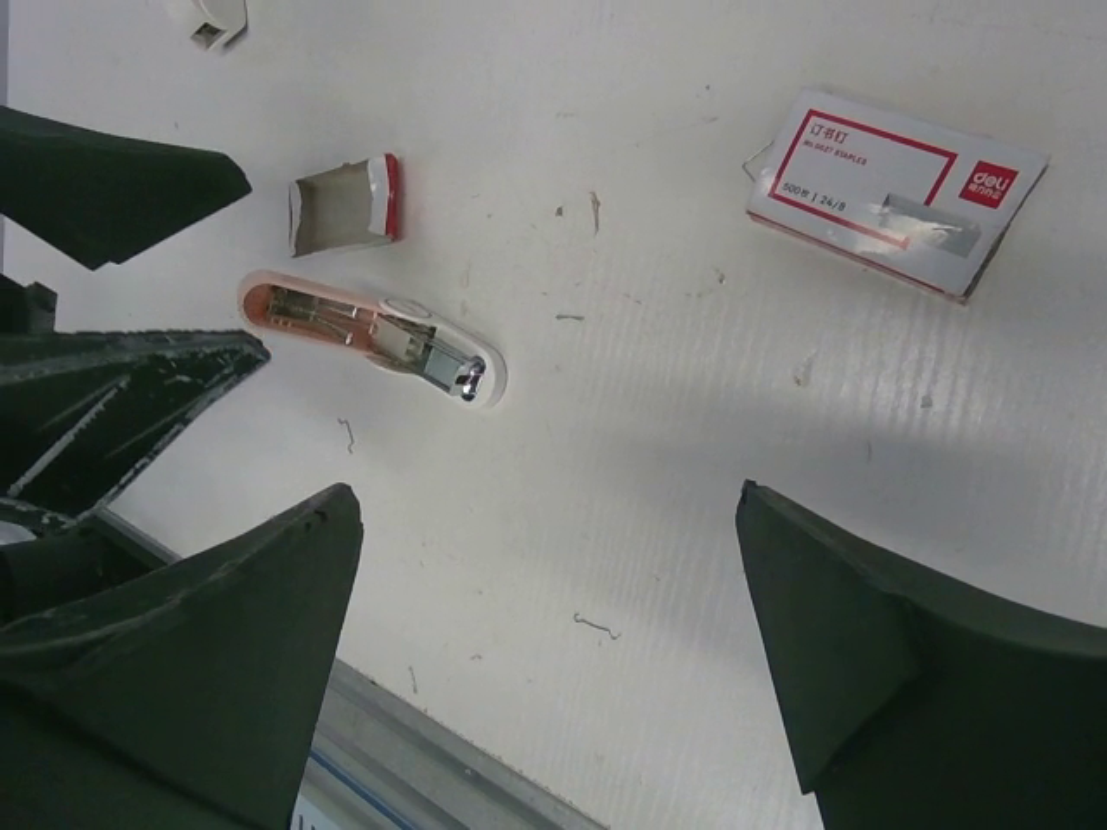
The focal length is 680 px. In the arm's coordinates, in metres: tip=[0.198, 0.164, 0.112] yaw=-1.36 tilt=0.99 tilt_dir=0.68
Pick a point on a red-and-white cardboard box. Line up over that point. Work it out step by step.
Red-and-white cardboard box: pixel (912, 197)
Going straight down, the gripper lands at: (714, 463)
Gap right in the image ≈ 0.060 m
Gap up in the image ≈ 0.077 m
Image right, in the arm's axes = (cos(yaw), sin(yaw)) = (cos(-1.36), sin(-1.36)) = (0.209, -0.978)
Image up, in the arm's axes = (-sin(yaw), cos(yaw)) = (0.978, 0.209)
Move = gap right × image right + gap up × image up = 0.060 × (0.209, -0.978) + 0.077 × (0.978, 0.209) = (0.088, -0.043) m
Target = tip + move = (0.198, 0.164) + (0.088, -0.043) = (0.286, 0.121) m
Distance to move = √(0.088² + (-0.043)²) = 0.098 m
Lined up already (within 0.02 m)? 0.098 ≥ 0.02, so no
